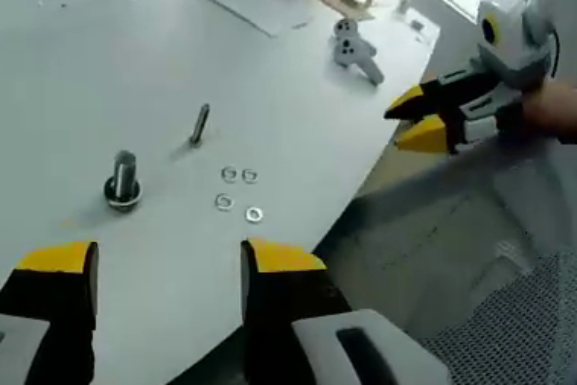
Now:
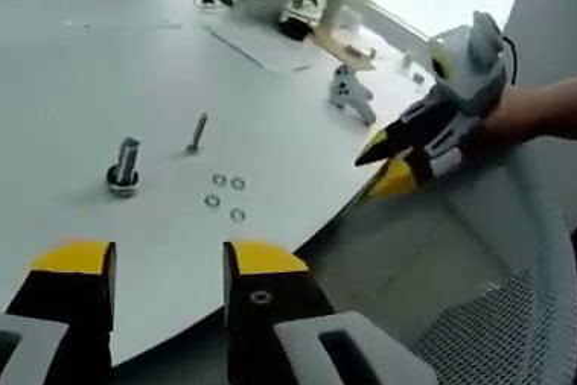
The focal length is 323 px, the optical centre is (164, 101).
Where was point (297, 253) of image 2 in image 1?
[315, 252]
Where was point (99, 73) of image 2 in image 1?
[83, 61]
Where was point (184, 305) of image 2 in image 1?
[205, 325]
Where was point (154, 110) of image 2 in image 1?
[148, 97]
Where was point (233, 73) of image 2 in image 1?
[229, 40]
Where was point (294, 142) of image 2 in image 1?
[302, 115]
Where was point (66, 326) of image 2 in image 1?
on the gripper
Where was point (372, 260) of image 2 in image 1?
[394, 252]
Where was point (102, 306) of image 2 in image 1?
on the gripper
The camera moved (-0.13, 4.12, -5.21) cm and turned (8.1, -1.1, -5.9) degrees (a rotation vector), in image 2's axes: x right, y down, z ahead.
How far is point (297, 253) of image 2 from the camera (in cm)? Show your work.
In image 1: (315, 252)
Lens distortion: too large to triangulate
Depth: about 32.9 cm
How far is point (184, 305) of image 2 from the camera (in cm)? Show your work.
In image 1: (205, 325)
Lens distortion: too large to triangulate
Depth: about 24.9 cm
